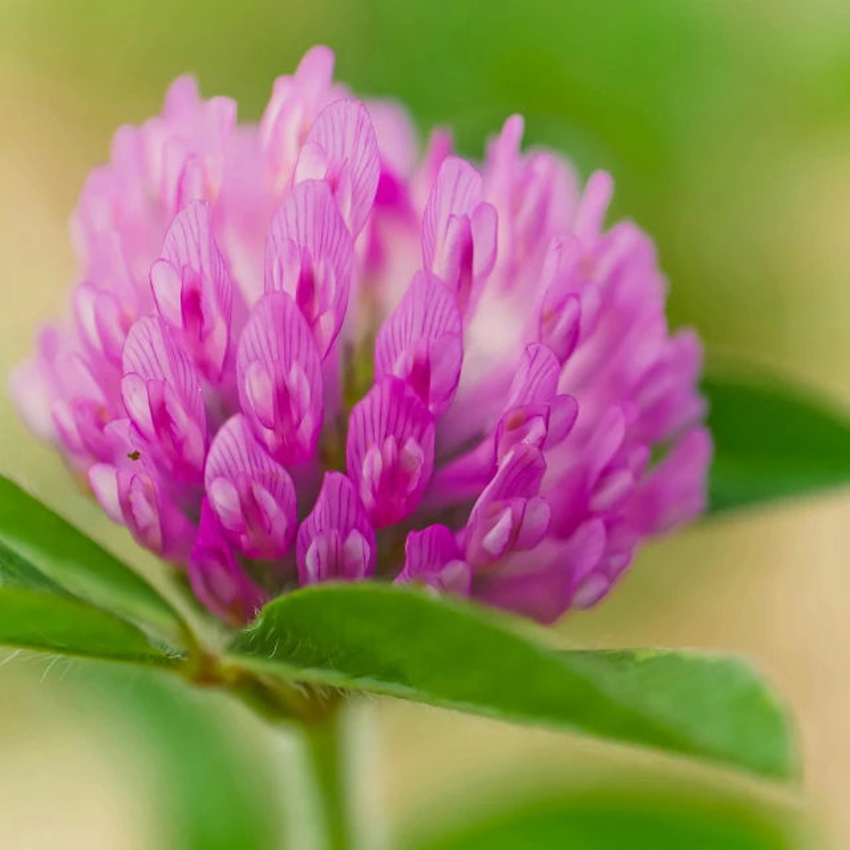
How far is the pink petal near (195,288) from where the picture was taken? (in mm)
Approx. 72 millimeters.
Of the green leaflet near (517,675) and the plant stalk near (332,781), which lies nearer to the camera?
The green leaflet.
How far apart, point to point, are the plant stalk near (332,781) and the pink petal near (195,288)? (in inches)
Approx. 1.0 inches.
